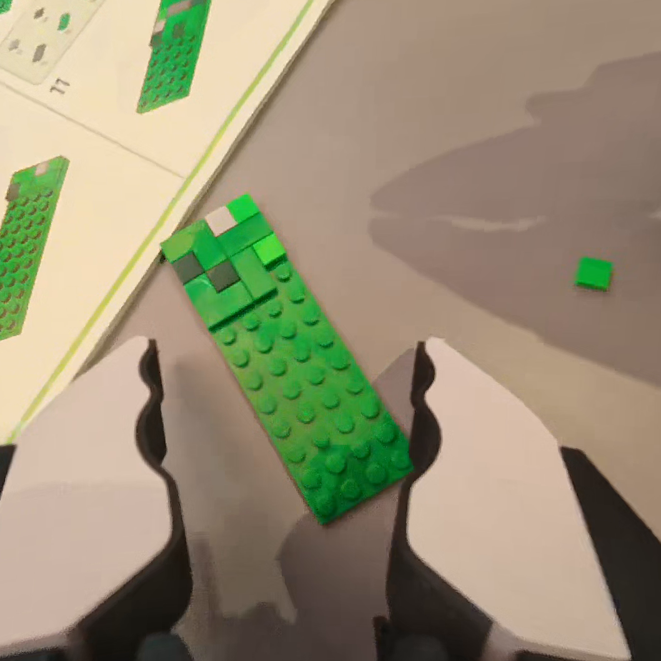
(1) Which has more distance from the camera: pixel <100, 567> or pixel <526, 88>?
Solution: pixel <526, 88>
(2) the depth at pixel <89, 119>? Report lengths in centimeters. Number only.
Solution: 17.2
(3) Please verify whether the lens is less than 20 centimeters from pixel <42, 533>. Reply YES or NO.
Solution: YES
